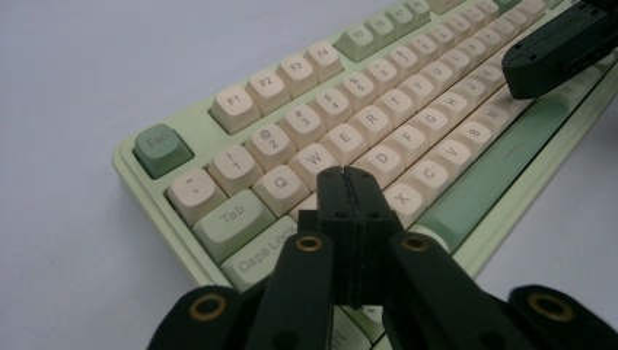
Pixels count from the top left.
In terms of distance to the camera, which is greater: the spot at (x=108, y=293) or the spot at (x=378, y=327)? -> the spot at (x=108, y=293)
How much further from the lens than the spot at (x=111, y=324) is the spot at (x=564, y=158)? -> 3.6 cm
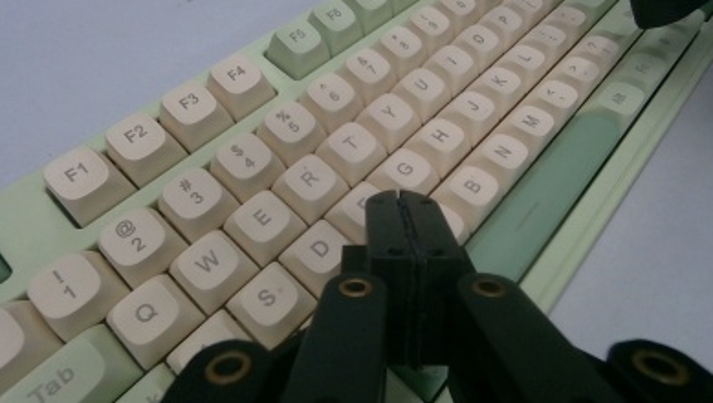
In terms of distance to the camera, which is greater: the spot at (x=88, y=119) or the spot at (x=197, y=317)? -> the spot at (x=88, y=119)
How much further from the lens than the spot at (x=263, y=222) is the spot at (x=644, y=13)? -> 2.4 cm
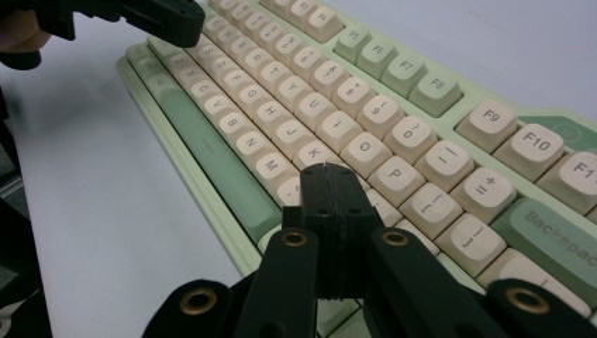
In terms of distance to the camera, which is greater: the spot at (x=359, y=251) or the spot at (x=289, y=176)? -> the spot at (x=289, y=176)
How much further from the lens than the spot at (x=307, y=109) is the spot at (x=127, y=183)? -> 3.6 cm
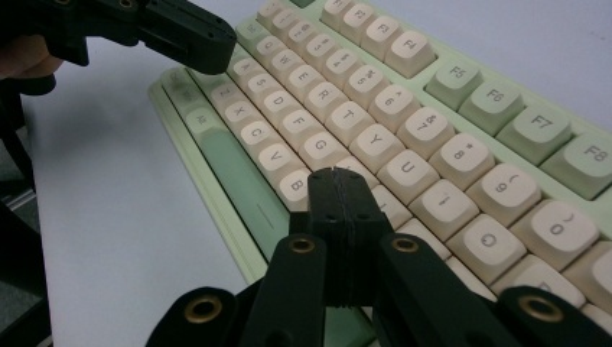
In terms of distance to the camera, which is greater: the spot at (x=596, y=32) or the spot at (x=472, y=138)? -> the spot at (x=596, y=32)
